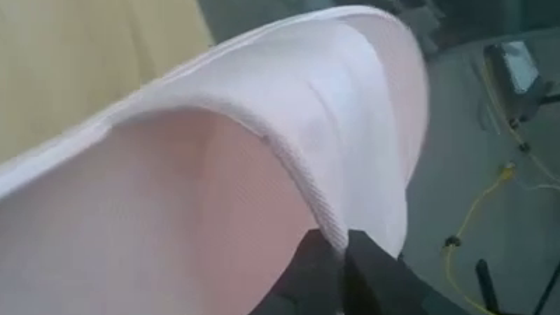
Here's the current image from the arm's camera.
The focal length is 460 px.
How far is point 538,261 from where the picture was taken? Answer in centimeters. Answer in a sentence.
The depth of point 538,261 is 316.1 cm.
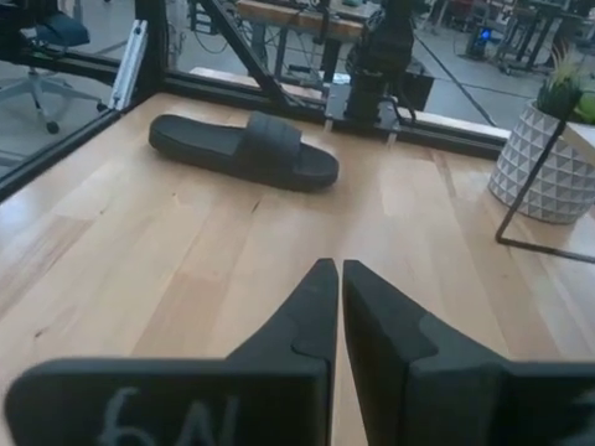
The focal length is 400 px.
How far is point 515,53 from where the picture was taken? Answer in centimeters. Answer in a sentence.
The depth of point 515,53 is 437.6 cm.
